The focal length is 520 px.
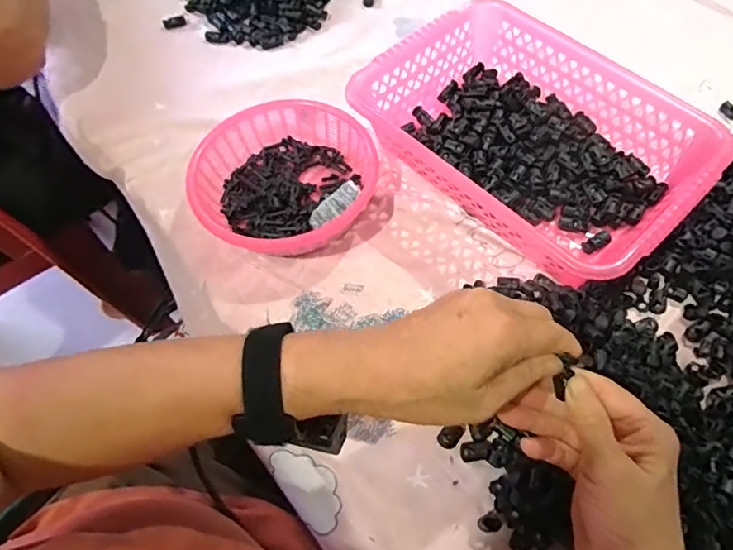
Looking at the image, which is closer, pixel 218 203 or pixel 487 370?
pixel 487 370

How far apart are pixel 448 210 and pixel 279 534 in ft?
1.008

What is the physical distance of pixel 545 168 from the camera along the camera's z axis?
1.599 feet

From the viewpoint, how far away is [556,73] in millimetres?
522

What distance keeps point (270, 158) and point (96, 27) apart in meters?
0.341

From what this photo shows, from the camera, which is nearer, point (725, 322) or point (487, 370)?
point (487, 370)

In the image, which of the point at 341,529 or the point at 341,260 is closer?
the point at 341,529

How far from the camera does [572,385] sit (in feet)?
1.021

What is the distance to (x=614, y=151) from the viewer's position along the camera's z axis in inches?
19.36

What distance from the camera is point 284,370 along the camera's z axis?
0.933 feet

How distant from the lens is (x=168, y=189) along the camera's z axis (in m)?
0.534

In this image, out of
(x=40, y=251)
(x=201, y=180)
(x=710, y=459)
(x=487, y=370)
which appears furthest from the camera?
(x=40, y=251)

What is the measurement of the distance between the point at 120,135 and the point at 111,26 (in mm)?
198

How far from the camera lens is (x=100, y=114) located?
60.2 centimetres

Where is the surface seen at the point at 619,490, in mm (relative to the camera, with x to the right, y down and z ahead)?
(135, 115, 266)

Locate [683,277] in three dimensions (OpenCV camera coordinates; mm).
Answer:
(279, 2, 431)

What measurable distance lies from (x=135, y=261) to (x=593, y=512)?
2.809 feet

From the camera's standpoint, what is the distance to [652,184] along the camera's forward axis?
1.563ft

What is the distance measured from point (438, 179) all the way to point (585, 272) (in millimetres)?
165

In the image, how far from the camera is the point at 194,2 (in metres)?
0.679

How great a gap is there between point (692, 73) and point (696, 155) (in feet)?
0.581

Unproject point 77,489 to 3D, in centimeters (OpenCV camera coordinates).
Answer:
(-23.2, 17.3, 44.4)

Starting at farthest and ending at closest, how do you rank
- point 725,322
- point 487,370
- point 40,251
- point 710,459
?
point 40,251 → point 725,322 → point 710,459 → point 487,370
